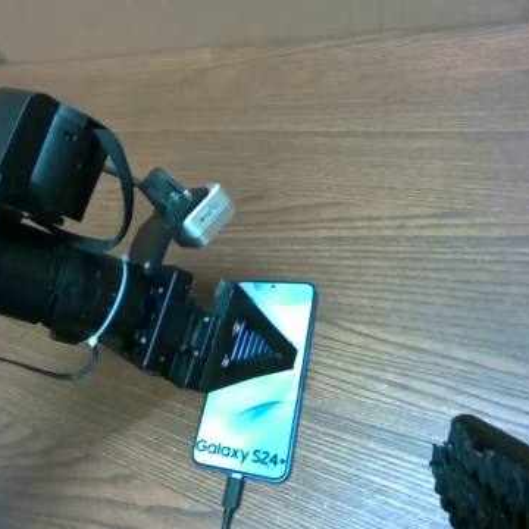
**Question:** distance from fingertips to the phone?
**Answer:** 276 mm

